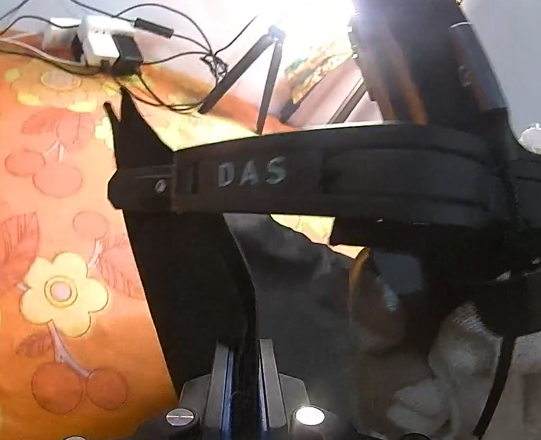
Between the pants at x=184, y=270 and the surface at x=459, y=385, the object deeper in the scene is the pants at x=184, y=270.
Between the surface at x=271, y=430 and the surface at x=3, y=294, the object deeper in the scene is the surface at x=3, y=294.
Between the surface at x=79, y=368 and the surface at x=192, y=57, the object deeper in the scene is the surface at x=192, y=57.
